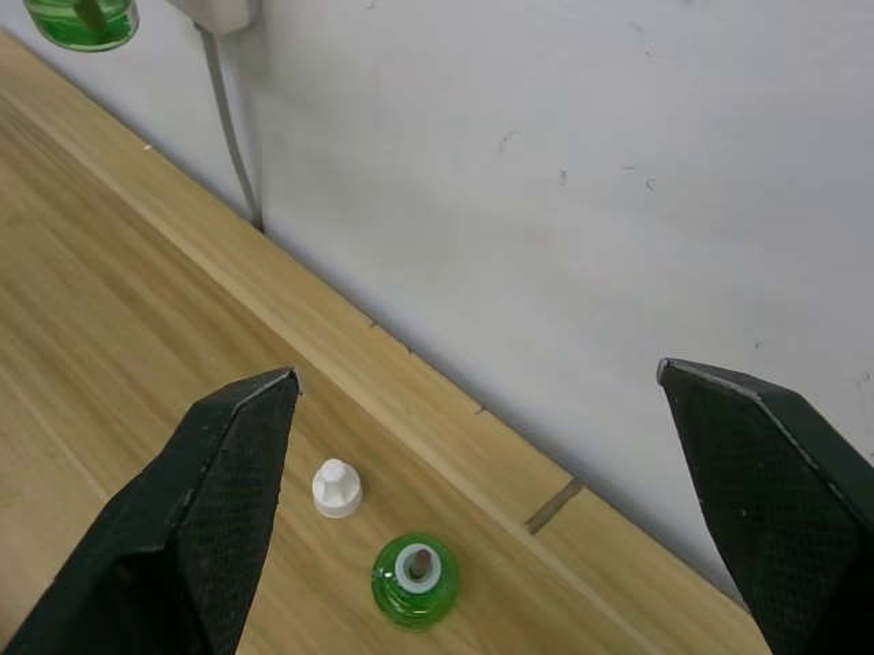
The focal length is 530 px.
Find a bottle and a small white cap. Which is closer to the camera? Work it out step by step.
Bottle: pixel (414, 579), depth ~ 25.0 cm
Small white cap: pixel (335, 483), depth ~ 28.1 cm
Comparison: 25.0 < 28.1
Closer: bottle
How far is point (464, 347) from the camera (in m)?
0.357
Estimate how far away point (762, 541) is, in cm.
7.1
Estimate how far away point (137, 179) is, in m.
0.461
